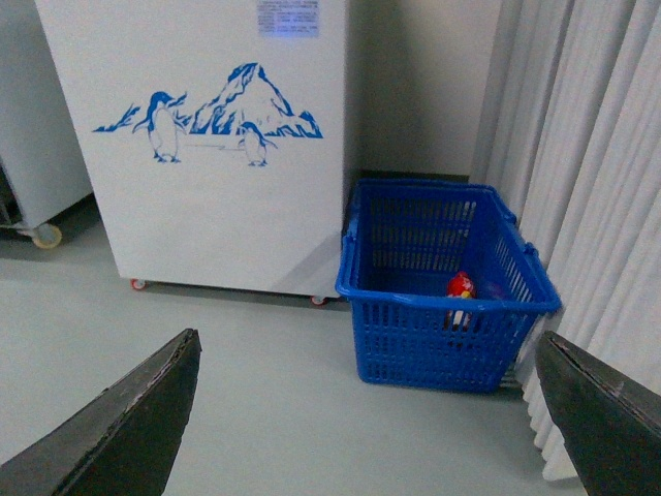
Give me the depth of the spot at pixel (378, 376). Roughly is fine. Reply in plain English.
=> From the lens, the spot at pixel (378, 376) is about 76 centimeters away.
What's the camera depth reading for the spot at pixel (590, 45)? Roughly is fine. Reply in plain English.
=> From where the picture was taken, the spot at pixel (590, 45) is about 53 centimeters away.
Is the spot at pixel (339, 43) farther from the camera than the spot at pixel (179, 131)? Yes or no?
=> no
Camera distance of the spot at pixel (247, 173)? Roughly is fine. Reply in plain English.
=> The spot at pixel (247, 173) sits 78 centimeters from the camera.
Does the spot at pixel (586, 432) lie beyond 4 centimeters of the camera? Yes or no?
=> yes
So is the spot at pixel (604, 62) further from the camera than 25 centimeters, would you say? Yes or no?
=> yes
